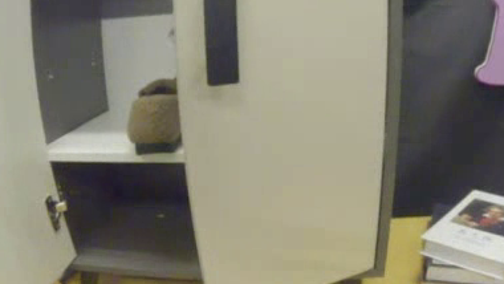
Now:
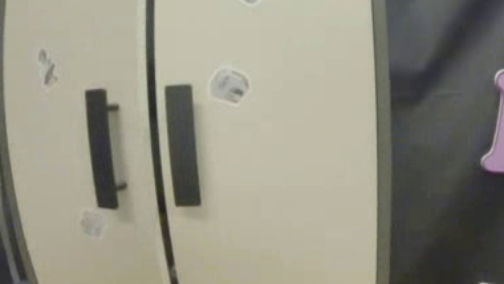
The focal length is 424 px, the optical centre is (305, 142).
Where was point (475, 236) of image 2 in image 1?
[468, 145]
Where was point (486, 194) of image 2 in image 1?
[479, 104]
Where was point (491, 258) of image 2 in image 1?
[484, 166]
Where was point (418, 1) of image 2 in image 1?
out of view
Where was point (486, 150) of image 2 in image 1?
[479, 62]
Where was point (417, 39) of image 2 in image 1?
out of view
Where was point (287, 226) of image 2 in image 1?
[302, 106]
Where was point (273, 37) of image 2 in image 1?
out of view
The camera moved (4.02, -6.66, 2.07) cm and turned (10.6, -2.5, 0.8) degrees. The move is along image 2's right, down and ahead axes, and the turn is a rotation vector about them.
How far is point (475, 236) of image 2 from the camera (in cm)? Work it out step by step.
In image 1: (468, 145)
Lens distortion: too large to triangulate
Estimated depth ≈ 101.6 cm
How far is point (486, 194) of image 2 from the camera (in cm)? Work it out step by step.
In image 1: (479, 104)
Lens distortion: too large to triangulate
Estimated depth ≈ 100.6 cm
